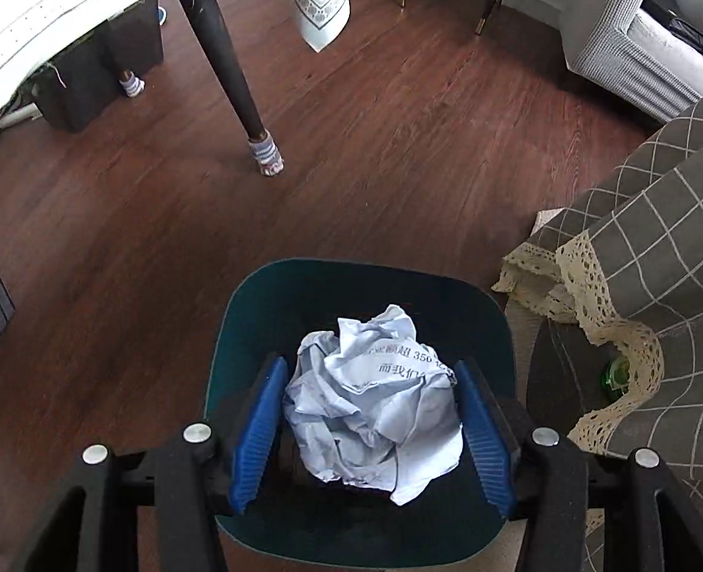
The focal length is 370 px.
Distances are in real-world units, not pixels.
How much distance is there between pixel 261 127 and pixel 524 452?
2.039 ft

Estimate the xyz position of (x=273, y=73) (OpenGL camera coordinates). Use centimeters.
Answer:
(-20.4, 53.5, -81.3)

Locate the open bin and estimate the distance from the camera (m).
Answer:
(362, 291), 0.318 m

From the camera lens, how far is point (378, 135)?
2.403 feet

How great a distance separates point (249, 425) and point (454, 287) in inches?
9.29

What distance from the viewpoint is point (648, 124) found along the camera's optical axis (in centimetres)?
88.1

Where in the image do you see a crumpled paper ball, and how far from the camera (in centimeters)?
[374, 406], 10.2 centimeters

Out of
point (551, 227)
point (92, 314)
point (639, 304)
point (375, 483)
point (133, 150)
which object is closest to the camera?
point (375, 483)

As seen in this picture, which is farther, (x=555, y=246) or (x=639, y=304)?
(x=555, y=246)

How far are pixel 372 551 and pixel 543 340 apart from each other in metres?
0.34

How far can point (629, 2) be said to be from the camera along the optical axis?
1.637 feet

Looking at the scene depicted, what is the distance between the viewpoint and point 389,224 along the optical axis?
2.106 feet

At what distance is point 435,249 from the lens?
0.63 m

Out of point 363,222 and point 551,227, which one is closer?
point 551,227

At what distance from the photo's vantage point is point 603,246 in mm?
232

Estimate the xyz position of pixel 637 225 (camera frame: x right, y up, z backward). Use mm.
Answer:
(204, 41, -203)

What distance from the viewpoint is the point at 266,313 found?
321 millimetres

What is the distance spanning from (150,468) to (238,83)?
546 millimetres

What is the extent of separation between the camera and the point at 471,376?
102 mm
